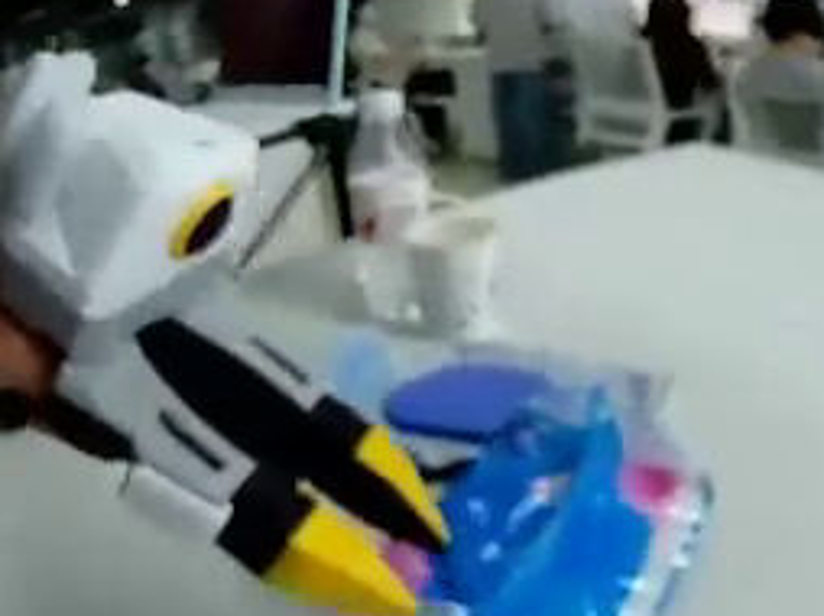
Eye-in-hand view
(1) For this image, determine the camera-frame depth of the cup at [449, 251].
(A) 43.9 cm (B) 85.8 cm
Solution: A
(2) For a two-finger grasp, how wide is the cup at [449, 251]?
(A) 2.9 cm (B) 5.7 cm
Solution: B
